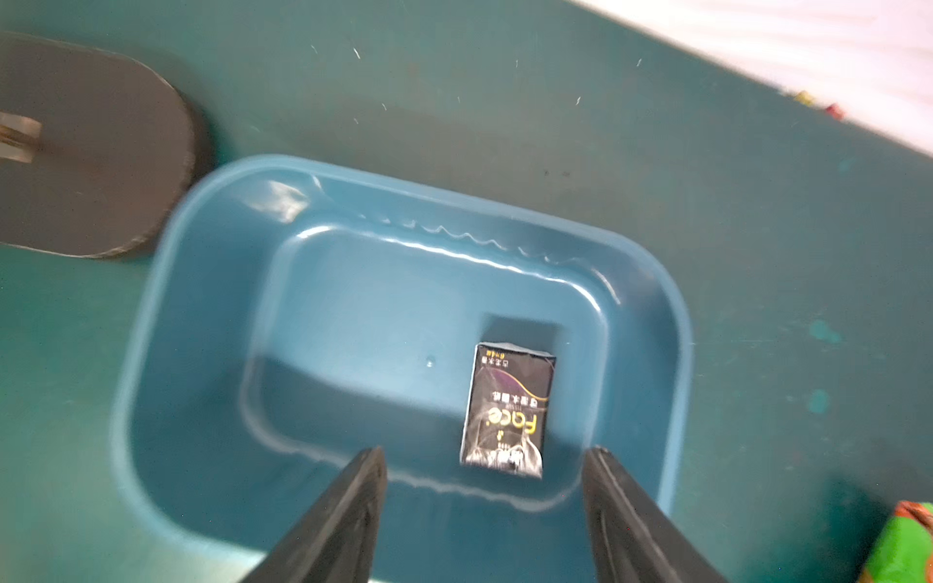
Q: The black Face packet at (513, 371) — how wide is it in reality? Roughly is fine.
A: 4 centimeters
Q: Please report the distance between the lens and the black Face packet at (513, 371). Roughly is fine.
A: 18 centimeters
